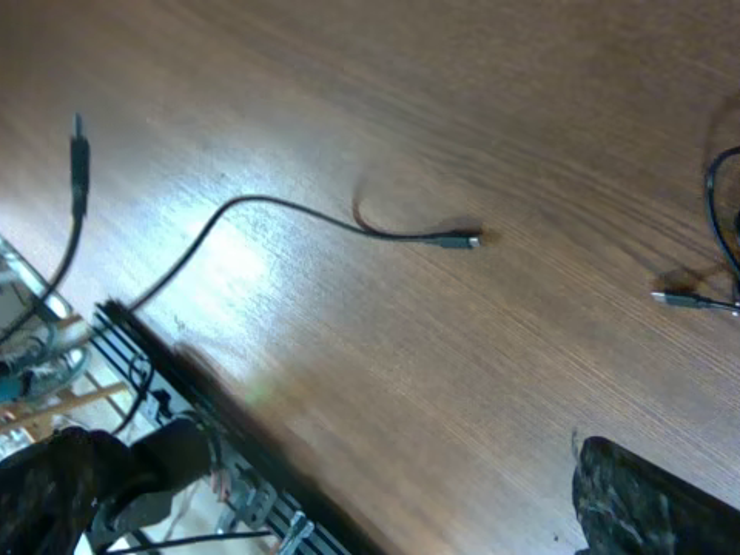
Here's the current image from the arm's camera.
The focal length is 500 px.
(1) Roughly how far is the surface at (355, 458) from the surface at (232, 188) in the actual scene, in millimetres?
Solution: My estimate is 260 mm.
(2) Roughly how far is the surface at (461, 151) from the surface at (252, 356) in the actual scene, in millimetres?
Solution: My estimate is 270 mm.
(3) Roughly how far is the surface at (504, 433) from the surface at (322, 444) in the actual scene, in millimetres?
Solution: My estimate is 168 mm.
(4) How far does the surface at (322, 444) lie from the point of view of this shot, in millimetres?
Solution: I'd estimate 449 mm.
(5) Has the surface at (252, 356) got more than 880 mm of space between it and the camera?
Solution: no
(6) What's farther from the viewpoint: the surface at (232, 188) or the surface at (461, 151)?
Solution: The surface at (232, 188) is further.
